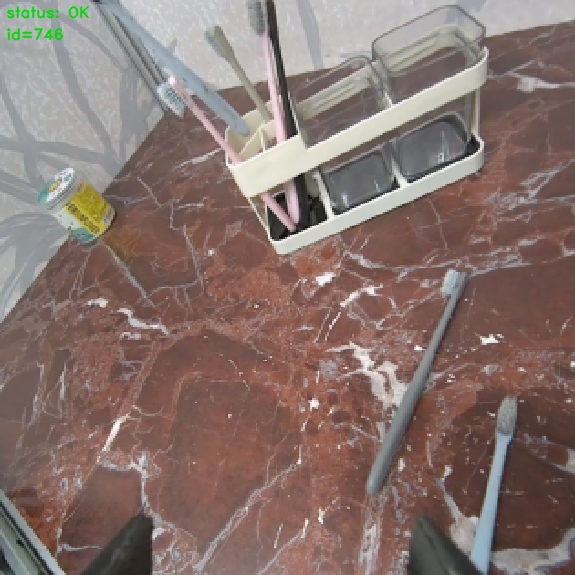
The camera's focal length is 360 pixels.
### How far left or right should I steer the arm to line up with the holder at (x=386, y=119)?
right 9.1 cm

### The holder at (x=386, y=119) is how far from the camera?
30.9 cm

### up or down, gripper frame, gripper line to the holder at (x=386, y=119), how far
up 9.6 cm

